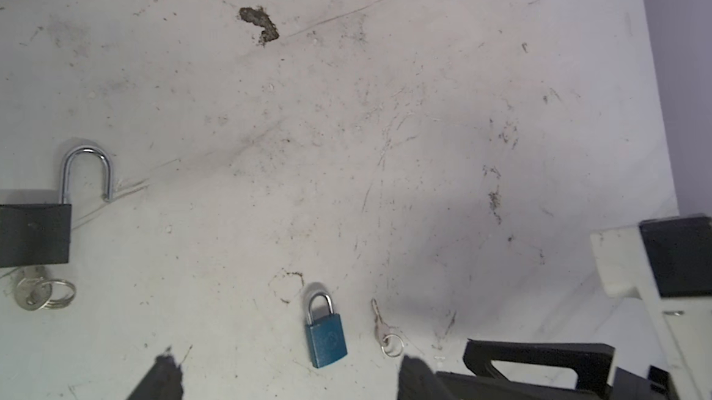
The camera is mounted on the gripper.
Input: After a horizontal flip of this photo, the dark grey metal padlock seen at <31, 241> would be on which side of the gripper: left or right?
Output: right
Input: From the camera's view, which of right or left makes the statement 'the dark grey metal padlock seen at <31, 241> lies to the ___ of the smaller blue padlock seen at <324, 330>' true?
Output: left
